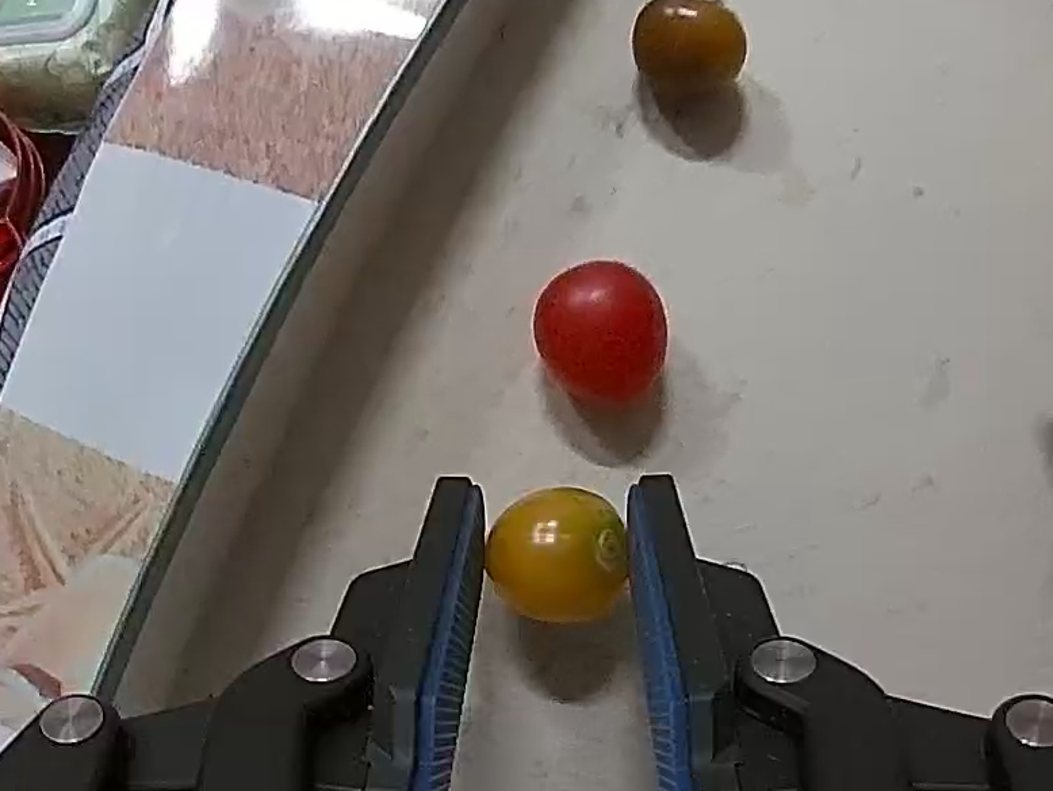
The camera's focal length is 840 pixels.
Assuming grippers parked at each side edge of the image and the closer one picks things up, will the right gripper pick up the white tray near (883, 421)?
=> yes
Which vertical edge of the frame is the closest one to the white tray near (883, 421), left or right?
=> right
